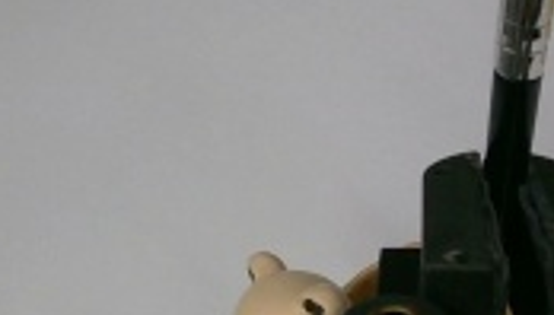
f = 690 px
What depth would a depth sensor at the camera report for the point at [511, 198]? 9 cm
distance camera the point at [183, 109] 34 cm
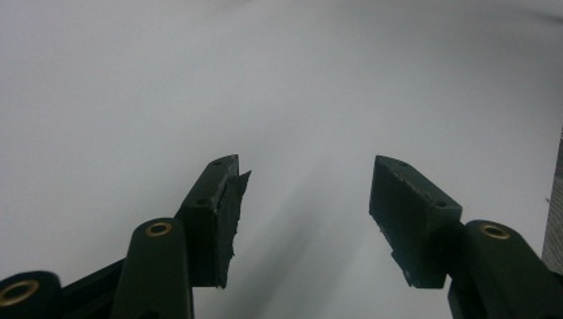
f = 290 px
What depth would a depth sensor at the camera report for the point at [493, 92]? 24 cm
distance camera the point at [497, 35] 29 cm
